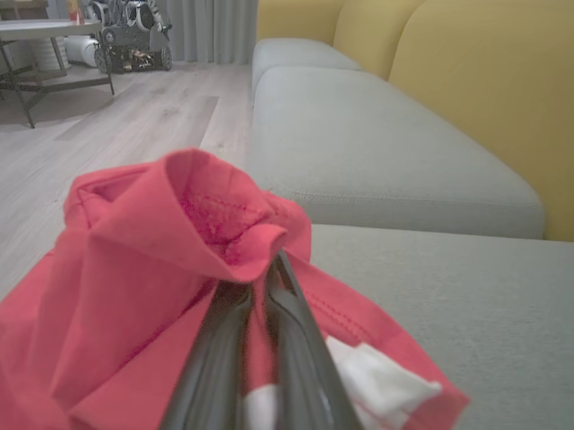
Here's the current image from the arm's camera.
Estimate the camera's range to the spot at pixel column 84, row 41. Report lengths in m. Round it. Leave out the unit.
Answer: 2.48
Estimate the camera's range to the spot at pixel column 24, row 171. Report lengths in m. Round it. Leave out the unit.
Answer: 1.07
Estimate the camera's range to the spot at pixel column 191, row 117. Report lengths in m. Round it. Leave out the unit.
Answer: 1.73
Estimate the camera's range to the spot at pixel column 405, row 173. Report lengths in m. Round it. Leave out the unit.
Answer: 0.56
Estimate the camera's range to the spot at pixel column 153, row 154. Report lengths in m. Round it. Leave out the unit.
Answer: 1.29
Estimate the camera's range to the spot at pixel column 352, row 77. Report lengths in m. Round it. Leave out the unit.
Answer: 1.17
